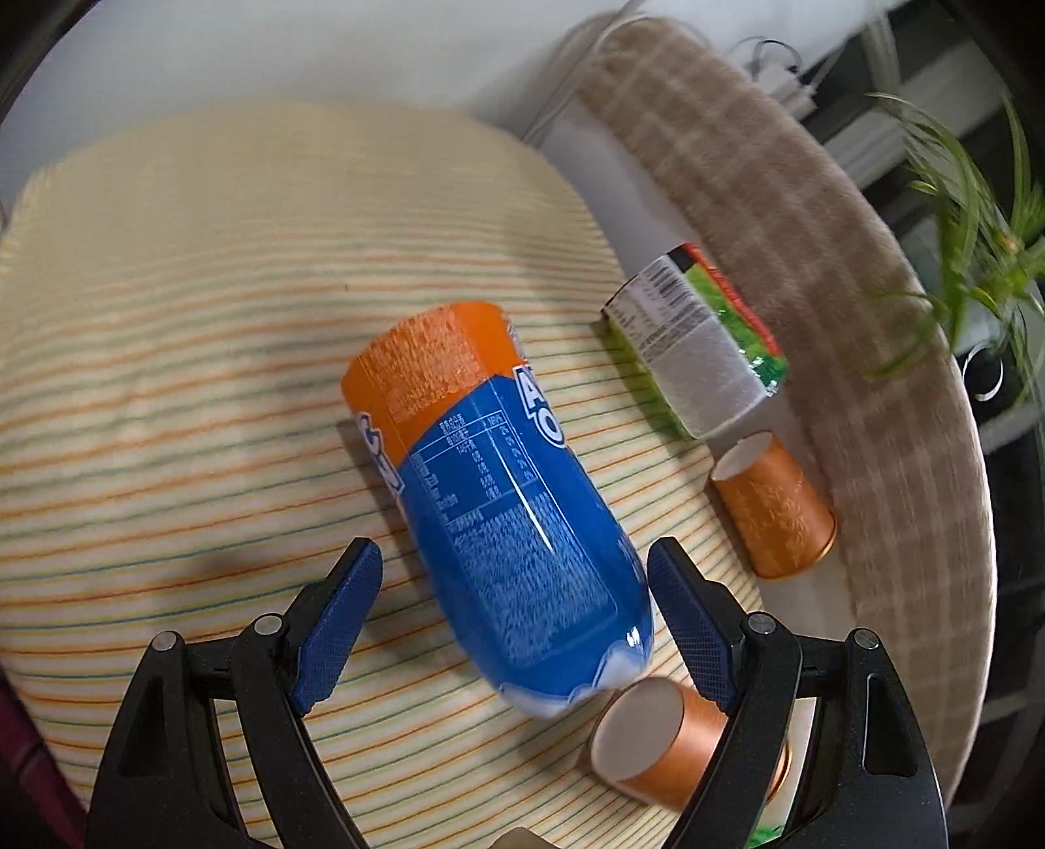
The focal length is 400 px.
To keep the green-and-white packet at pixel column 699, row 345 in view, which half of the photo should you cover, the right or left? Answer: left
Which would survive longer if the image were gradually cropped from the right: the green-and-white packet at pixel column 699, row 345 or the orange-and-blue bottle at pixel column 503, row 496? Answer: the orange-and-blue bottle
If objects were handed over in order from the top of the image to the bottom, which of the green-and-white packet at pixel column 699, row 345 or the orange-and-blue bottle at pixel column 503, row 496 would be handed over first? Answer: the green-and-white packet
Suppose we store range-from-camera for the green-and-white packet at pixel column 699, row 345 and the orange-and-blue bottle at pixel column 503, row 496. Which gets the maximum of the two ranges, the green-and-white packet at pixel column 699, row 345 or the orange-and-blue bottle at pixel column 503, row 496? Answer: the green-and-white packet
